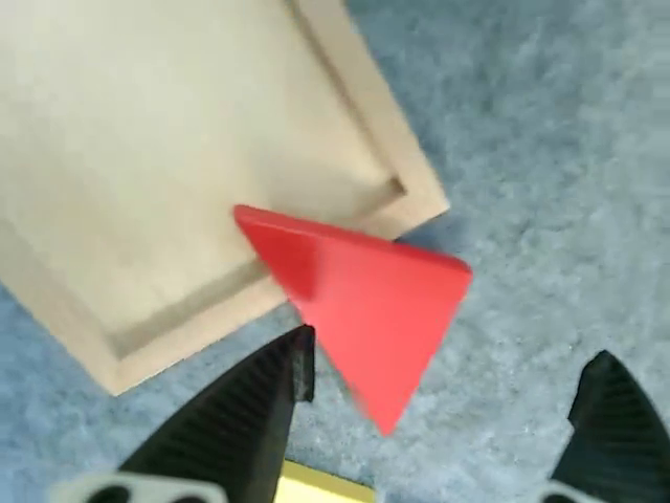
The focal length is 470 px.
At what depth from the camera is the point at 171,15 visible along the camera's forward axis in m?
0.120

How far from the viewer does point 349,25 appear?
0.118m

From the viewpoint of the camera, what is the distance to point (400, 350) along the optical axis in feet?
0.479

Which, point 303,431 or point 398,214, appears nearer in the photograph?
point 398,214

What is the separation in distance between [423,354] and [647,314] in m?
0.078

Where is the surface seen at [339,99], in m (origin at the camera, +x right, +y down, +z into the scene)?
(-0.002, -0.042, 0.129)

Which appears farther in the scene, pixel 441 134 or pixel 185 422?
pixel 441 134

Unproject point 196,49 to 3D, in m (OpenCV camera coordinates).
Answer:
(-0.039, -0.052, 0.123)

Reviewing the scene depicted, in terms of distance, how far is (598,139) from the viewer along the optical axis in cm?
13.8

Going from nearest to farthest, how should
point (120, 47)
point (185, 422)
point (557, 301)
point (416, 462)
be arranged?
1. point (185, 422)
2. point (120, 47)
3. point (557, 301)
4. point (416, 462)

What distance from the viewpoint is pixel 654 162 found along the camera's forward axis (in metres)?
0.141

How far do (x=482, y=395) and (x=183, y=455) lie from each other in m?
0.114

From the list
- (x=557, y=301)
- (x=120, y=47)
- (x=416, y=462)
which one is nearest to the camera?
(x=120, y=47)

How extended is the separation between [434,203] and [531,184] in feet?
0.104

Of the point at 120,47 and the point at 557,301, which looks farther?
the point at 557,301

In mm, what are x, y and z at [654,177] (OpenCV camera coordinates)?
(92, -22, 142)

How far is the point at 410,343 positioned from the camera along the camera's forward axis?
0.145 metres

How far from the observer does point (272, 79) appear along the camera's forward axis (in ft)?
0.414

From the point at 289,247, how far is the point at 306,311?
0.022 meters

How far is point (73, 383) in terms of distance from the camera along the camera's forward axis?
0.158m

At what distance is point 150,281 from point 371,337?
69 millimetres

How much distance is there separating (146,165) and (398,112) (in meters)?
0.071

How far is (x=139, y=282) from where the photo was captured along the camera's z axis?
0.144m
